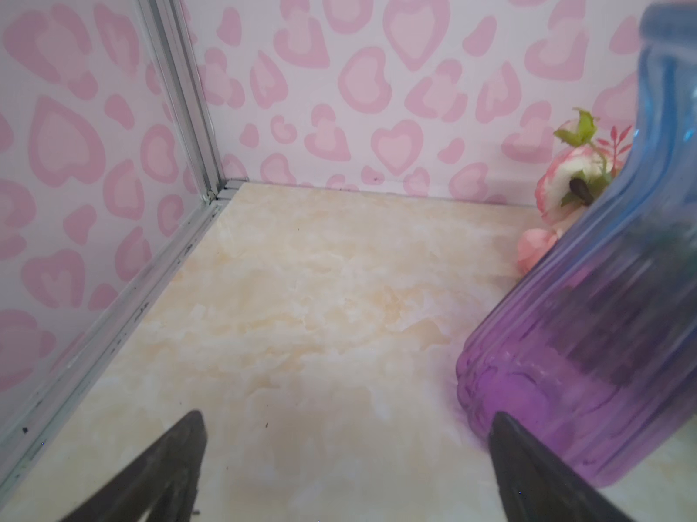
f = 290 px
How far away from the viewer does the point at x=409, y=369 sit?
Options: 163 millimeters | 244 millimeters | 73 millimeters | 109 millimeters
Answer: 244 millimeters
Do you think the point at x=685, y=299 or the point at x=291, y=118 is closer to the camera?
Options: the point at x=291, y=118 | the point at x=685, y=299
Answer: the point at x=685, y=299
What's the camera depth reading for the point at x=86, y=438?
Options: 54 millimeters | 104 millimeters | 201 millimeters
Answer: 201 millimeters
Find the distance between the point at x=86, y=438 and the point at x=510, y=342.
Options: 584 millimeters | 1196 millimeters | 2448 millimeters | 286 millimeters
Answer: 286 millimeters
